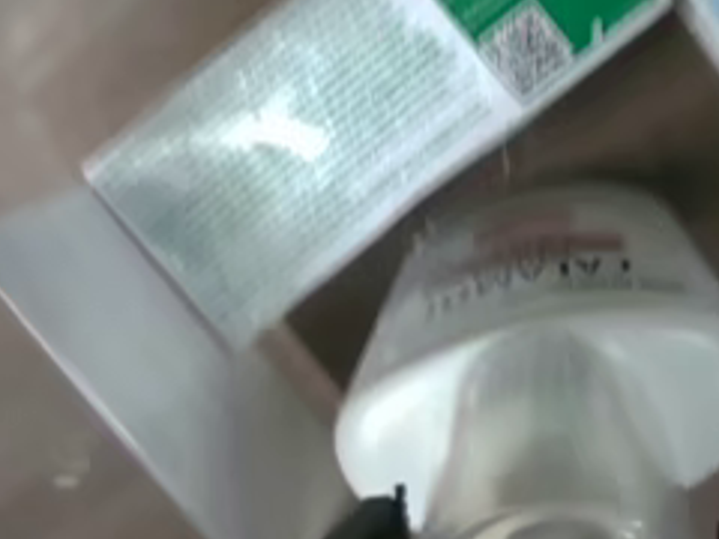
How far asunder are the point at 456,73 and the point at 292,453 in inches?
4.33

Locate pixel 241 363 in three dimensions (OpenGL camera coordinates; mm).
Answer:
(-27, -23, -254)

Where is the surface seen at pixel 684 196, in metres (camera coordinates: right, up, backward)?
(0.076, 0.017, -0.218)

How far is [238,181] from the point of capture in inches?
8.73

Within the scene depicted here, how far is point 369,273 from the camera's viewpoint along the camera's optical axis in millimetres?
244

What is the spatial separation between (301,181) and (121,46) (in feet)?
0.208

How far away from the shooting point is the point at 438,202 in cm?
23.1

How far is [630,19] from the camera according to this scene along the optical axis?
0.180m

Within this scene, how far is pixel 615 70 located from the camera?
214 mm

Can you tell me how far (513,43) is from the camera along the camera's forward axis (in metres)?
0.188

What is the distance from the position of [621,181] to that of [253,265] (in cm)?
8.6

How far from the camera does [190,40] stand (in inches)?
9.48

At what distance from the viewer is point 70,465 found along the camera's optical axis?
0.284 meters

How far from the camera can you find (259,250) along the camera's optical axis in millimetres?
228

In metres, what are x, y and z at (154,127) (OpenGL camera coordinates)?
(-0.043, 0.031, -0.224)

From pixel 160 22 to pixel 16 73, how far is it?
0.129 feet

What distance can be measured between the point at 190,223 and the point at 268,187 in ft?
0.074
